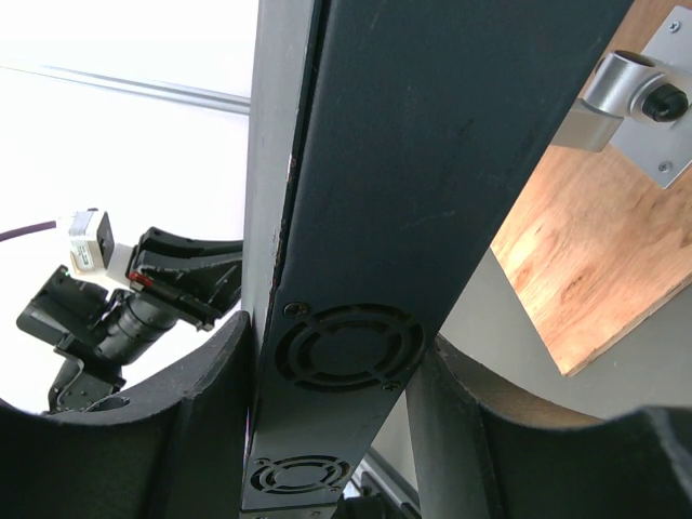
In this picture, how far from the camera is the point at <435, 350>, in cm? ~11cm
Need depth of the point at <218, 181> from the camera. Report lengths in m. ~0.94m
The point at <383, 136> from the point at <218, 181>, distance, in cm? ~94cm
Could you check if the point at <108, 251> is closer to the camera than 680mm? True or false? true
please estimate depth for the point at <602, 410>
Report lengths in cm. ~36cm
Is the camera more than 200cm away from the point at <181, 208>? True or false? false
